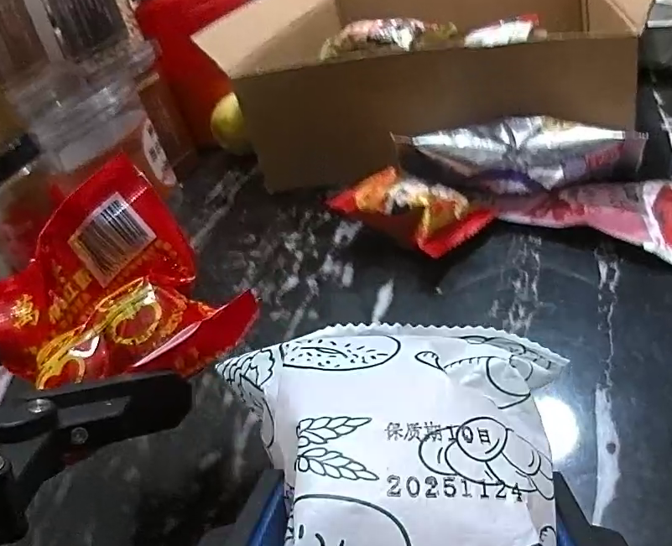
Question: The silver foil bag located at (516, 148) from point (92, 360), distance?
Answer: 21.0 centimeters

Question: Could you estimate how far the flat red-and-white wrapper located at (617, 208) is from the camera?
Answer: 23.0 centimeters

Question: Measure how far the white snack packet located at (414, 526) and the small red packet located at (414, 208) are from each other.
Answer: 18.0 centimeters

